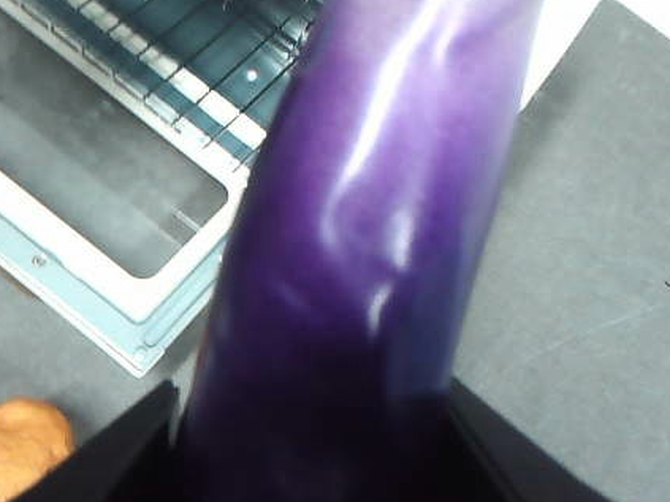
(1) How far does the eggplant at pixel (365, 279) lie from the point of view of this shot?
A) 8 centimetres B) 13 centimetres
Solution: A) 8 centimetres
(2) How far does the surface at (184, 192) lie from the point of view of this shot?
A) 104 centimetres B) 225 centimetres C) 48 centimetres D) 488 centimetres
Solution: C) 48 centimetres
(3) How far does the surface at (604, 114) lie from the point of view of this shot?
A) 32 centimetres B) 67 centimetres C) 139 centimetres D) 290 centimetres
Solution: B) 67 centimetres
